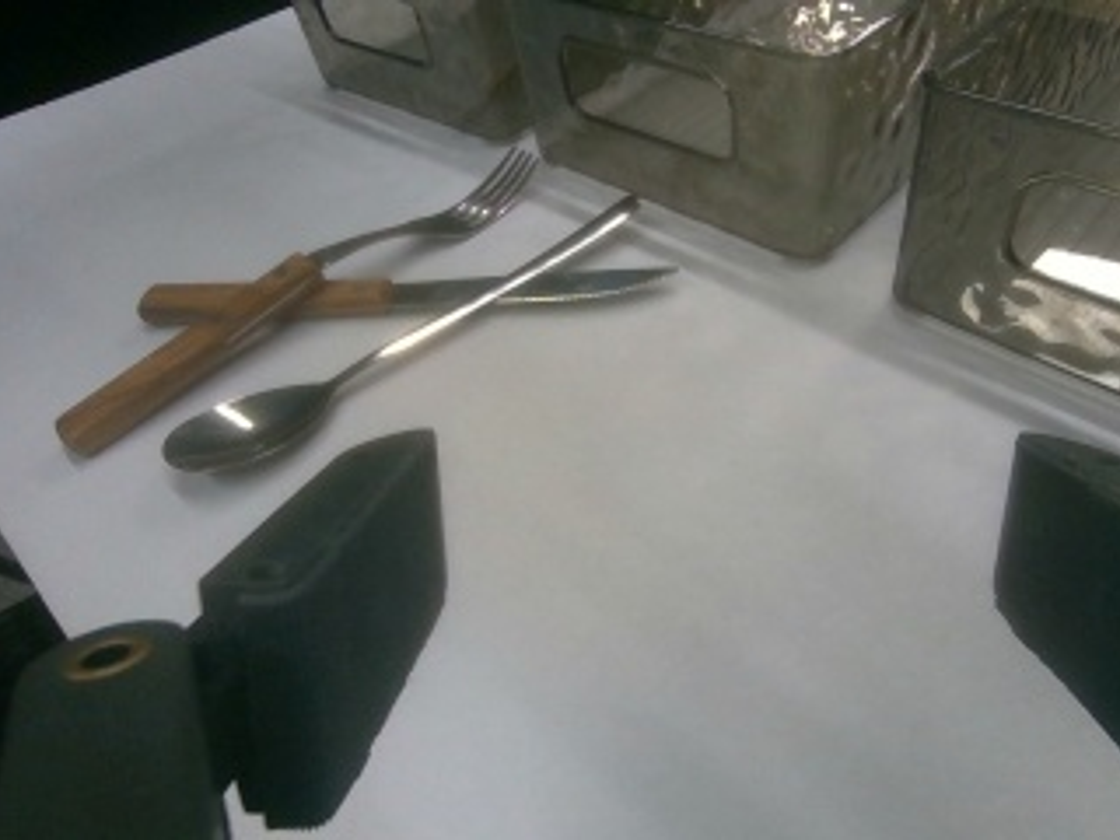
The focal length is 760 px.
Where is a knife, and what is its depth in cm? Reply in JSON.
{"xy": [173, 302], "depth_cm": 28.3}
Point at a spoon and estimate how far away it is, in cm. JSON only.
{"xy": [257, 425], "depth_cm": 23.7}
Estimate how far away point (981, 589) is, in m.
0.188
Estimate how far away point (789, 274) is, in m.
0.275
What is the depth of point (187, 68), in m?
0.457
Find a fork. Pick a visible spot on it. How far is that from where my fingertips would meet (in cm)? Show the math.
Where the fingertips would meet: pixel (709, 464), depth: about 11.2 cm
Fork: pixel (211, 341), depth: about 26.0 cm
Ahead = object depth - fingertip depth = 26.0 - 11.2 = 14.8 cm
Right of the fingertips: about -15.9 cm
Down from the fingertips: about -3.4 cm
Total distance = sqrt(ahead^2 + right^2 + down^2) = sqrt(14.8^2 + (-15.9)^2 + (-3.4)^2) = 22.0 cm
